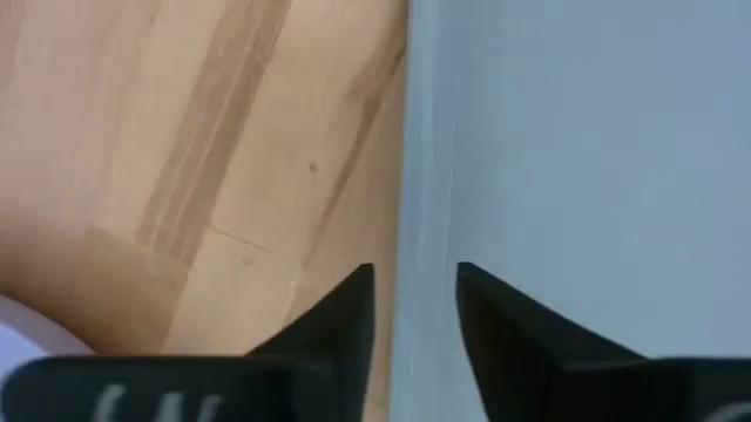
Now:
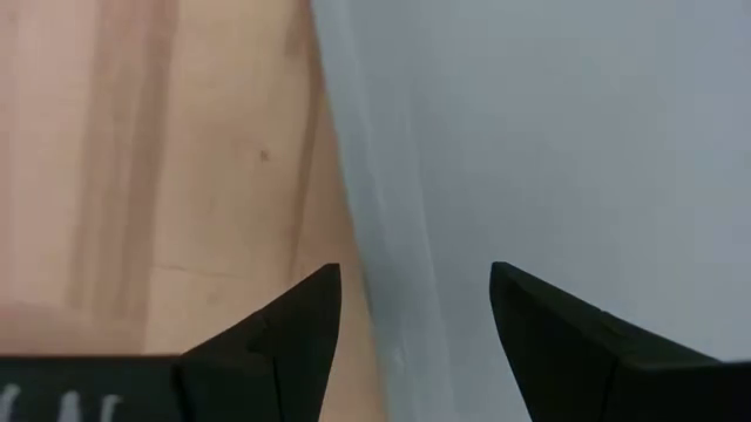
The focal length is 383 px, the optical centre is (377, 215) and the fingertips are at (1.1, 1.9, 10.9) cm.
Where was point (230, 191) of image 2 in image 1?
[280, 187]
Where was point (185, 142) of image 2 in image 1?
[256, 142]
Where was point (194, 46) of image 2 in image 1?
[281, 74]
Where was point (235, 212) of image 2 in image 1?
[279, 203]
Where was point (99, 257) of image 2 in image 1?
[168, 211]
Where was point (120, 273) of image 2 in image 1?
[181, 227]
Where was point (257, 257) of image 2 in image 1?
[287, 239]
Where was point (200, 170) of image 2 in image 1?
[261, 165]
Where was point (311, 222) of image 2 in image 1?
[334, 224]
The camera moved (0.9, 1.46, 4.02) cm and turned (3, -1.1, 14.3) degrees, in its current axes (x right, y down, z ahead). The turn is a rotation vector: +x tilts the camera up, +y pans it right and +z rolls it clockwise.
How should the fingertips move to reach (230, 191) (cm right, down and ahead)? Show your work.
Same point in image 1: (280, 187)
Lens distortion: small
With the camera's turn undone = (280, 187) rotated by (-3, 1.1, -14.3) degrees = (286, 231)
Disparity in x = 286 - 230 = 56 px
Pixels from centre = 286 - 377 = -91 px
Depth = (focal length * move right - pixels from centre * move ahead) / disparity = (383 * 0.9 - (-91) * 4.02) / 56 = (344.7 - (-365.82)) / 56 = 710.52 / 56 = 12.7 cm
Right of the camera = (x - centre x) * depth / focal length = (230 - 377) * 12.7 / 383 = -4.9 cm
Down from the camera = (y - centre y) * depth / focal length = (191 - 215) * 12.7 / 383 = -0.8 cm
Offset = (right, down, depth) - fingertips = (-4.9, -0.8, 12.7) - (1.1, 1.9, 10.9) = (-6.0, -2.7, 1.8) cm
Between the fingers? no
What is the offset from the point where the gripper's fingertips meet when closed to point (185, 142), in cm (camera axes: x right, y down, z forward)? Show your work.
Same point in image 1: (256, 142)
Lens distortion: small
With the camera's turn undone = (256, 142) rotated by (-3, 1.1, -14.3) degrees = (253, 193)
Disparity in x = 253 - 185 = 68 px
Pixels from centre = 253 - 377 = -124 px
Depth = (focal length * move right - pixels from centre * move ahead) / disparity = (383 * 0.9 - (-124) * 4.02) / 68 = (344.7 - (-498.48)) / 68 = 843.18 / 68 = 12.4 cm
Right of the camera = (x - centre x) * depth / focal length = (185 - 377) * 12.4 / 383 = -6.2 cm
Down from the camera = (y - centre y) * depth / focal length = (142 - 215) * 12.4 / 383 = -2.4 cm
Offset = (right, down, depth) - fingertips = (-6.2, -2.4, 12.4) - (1.1, 1.9, 10.9) = (-7.3, -4.3, 1.5) cm
Between the fingers? no
